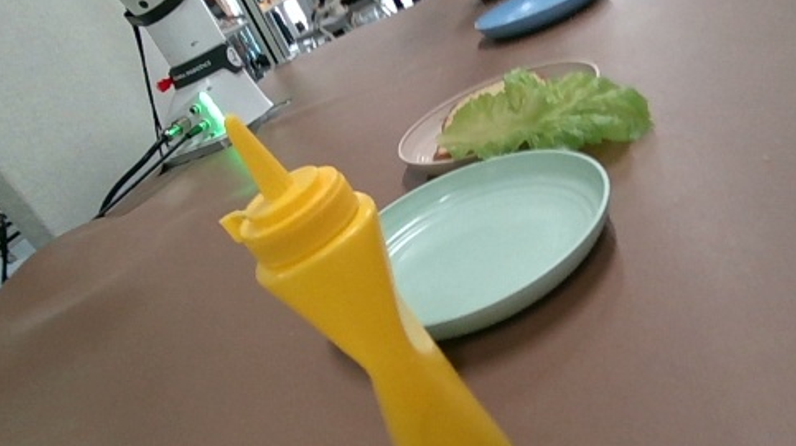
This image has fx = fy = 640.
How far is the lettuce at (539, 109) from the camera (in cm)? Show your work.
Real size ≈ 15.2 cm
Edges: (453, 118), (645, 100)
Size in pixels = √((645 − 453)² + (118 − 100)²) = 193 px
Depth = focal length × real size ÷ size in pixels = 640 × 15.2 ÷ 193 = 50.4 cm
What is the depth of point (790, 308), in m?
0.278
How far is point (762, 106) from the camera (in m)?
0.445
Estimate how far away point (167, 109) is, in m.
1.222
